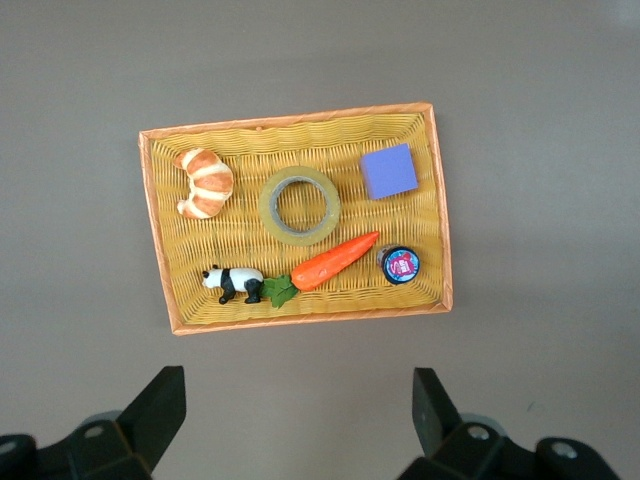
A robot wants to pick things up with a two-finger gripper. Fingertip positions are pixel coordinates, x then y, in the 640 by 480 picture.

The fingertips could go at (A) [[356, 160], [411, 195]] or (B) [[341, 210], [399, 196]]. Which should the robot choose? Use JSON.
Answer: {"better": "A", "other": "finger_hits_object"}

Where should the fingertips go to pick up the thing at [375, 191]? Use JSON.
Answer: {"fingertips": [[357, 182], [415, 165]]}

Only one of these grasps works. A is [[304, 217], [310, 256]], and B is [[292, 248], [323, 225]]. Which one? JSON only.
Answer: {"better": "A", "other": "finger_hits_object"}

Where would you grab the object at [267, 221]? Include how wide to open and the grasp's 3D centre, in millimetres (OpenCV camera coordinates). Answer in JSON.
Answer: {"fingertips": [[298, 250], [300, 222]], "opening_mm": 42, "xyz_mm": [-34, -11, 566]}

